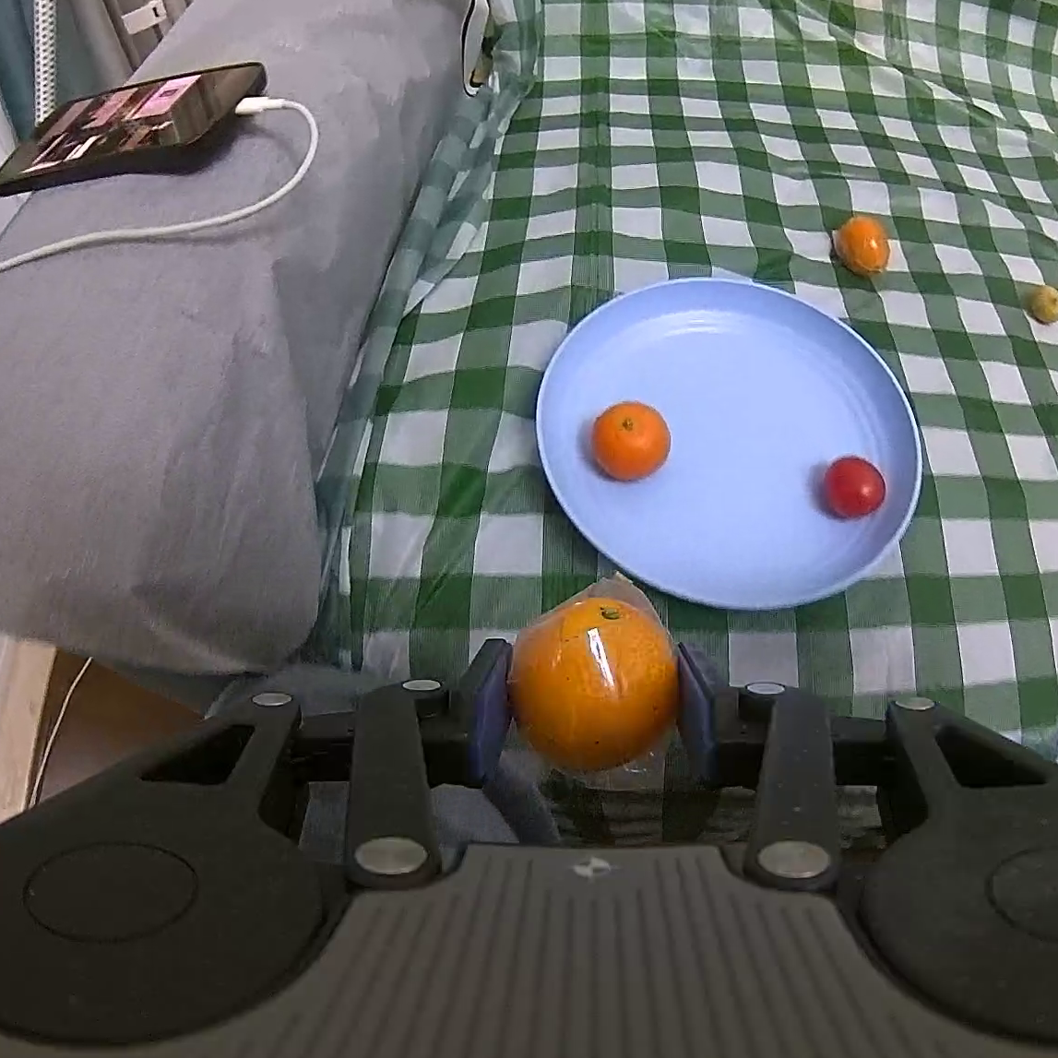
Cropping slivers off the image's lower edge, which object is lost sooner, the phone or the small mandarin at (x=632, y=440)?
Answer:
the small mandarin
Horizontally speaking, is the phone between the large orange at (x=595, y=687) and the left edge of the image?
Answer:
yes
To push the red tomato at (x=853, y=486) toward the phone, which side of the red tomato at (x=853, y=486) does my hand go on, left or right, from the camera's view?
Answer:
right
With y measured upward from the image's bottom edge, which of the large orange at (x=595, y=687) or the red tomato at (x=853, y=486) comes first when sorting by y descending?
Answer:
the red tomato
Would the loose orange fruit at (x=862, y=244) need a longer hook than the large orange at (x=595, y=687) to pull it in to the camera?
Answer:
yes
In a top-to-bottom list of what's in the photo, would the small mandarin at (x=632, y=440) be placed ahead of the phone?
Answer:
no
